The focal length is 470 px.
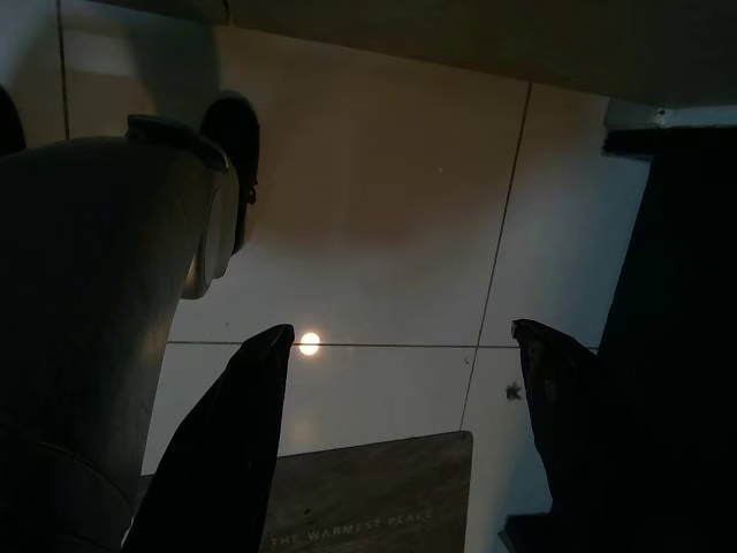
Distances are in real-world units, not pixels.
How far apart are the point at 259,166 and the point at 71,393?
0.491 meters

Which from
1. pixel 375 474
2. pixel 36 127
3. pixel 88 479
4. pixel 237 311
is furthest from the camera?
pixel 375 474

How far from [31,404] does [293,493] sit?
27.64 inches

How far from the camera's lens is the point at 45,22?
47.2 centimetres

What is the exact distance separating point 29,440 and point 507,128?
0.627 m

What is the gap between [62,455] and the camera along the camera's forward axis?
0.270 ft

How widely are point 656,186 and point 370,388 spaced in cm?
50.0

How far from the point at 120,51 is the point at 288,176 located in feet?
0.709

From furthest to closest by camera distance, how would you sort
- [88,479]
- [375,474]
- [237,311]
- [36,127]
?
1. [375,474]
2. [237,311]
3. [36,127]
4. [88,479]

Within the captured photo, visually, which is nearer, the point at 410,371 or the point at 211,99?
the point at 211,99

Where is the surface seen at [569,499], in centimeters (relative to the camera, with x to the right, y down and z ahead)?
(3.5, 4.0, 8.1)

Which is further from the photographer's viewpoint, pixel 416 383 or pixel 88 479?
pixel 416 383

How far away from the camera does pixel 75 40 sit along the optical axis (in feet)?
1.574

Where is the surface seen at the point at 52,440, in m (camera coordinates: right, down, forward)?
(-0.056, 0.030, 0.081)

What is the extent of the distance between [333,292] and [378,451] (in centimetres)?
27.4

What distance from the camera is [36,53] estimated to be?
47.8cm

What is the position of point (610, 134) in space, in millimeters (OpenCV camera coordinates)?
(334, -186, 640)

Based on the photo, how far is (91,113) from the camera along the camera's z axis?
0.500 m

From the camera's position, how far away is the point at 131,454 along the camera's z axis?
0.113m

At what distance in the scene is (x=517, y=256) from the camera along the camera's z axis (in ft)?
2.226

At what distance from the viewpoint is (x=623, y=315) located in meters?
0.694

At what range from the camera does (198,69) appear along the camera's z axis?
0.508 m

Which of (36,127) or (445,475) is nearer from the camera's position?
(36,127)
